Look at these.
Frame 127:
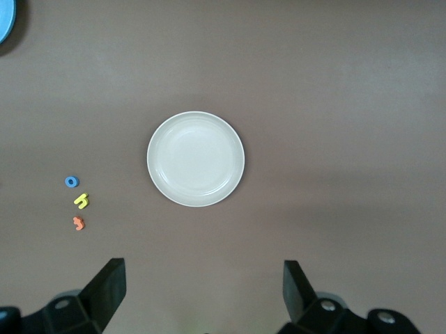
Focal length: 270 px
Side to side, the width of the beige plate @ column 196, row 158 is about 20.1 centimetres.
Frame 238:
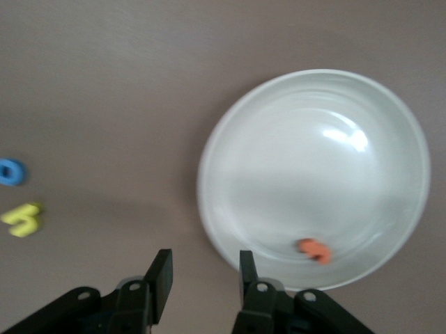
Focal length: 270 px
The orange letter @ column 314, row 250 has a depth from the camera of 26.0 centimetres.
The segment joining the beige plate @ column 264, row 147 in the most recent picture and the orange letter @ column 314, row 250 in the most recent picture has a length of 11.2 centimetres.
